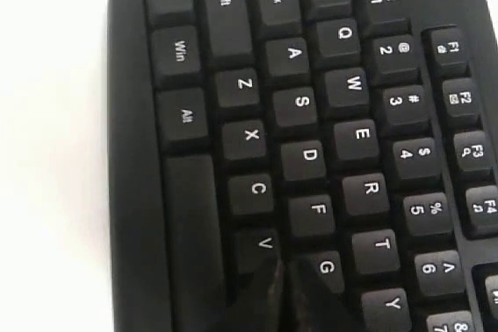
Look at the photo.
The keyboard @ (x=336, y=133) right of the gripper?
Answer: Yes
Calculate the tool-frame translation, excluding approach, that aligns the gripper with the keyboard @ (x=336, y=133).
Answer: Right 1.8 cm, then up 4.1 cm
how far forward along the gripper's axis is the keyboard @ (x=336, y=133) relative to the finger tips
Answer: 4.4 cm
